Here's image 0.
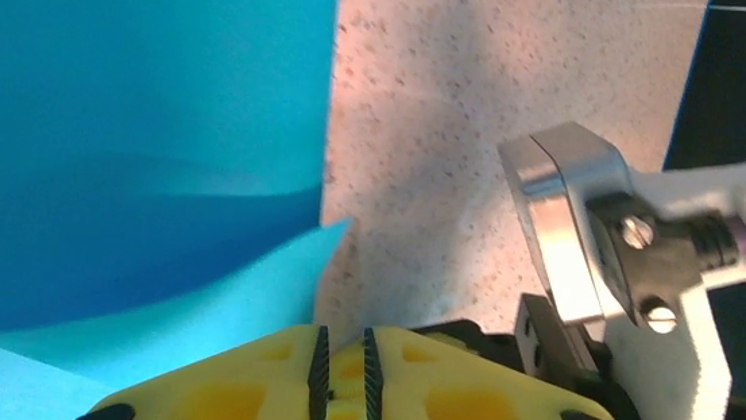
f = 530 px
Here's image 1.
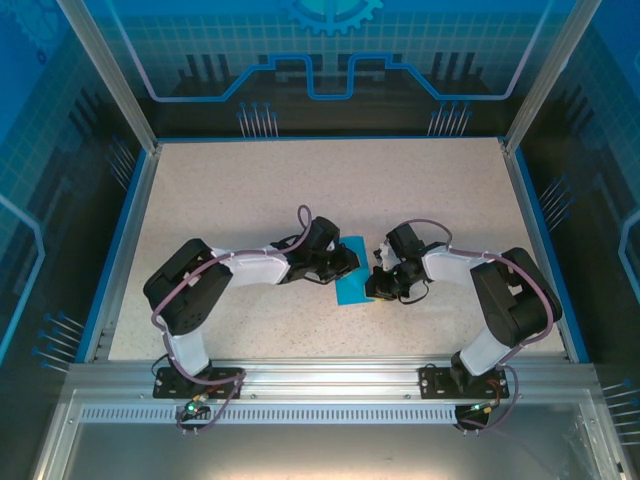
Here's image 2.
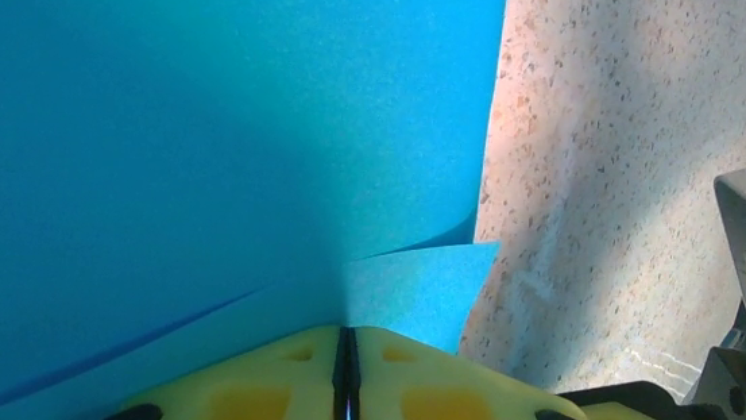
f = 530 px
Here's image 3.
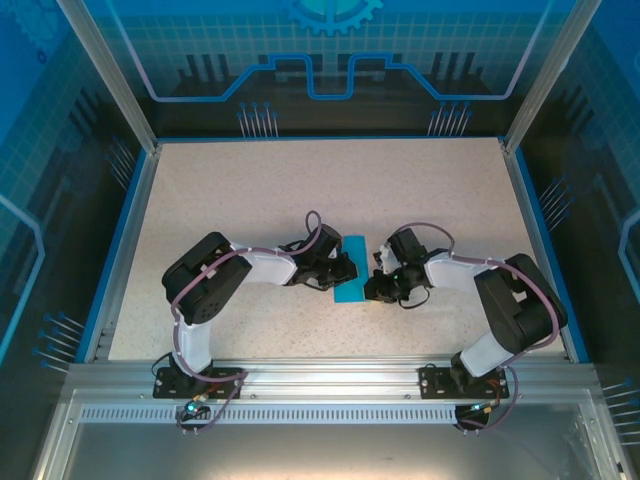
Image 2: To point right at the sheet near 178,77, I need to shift 0.8 inches left and 2.1 inches up.
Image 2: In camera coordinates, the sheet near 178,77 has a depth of 2.4 inches.
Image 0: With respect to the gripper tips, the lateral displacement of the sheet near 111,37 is 1.7 inches left.
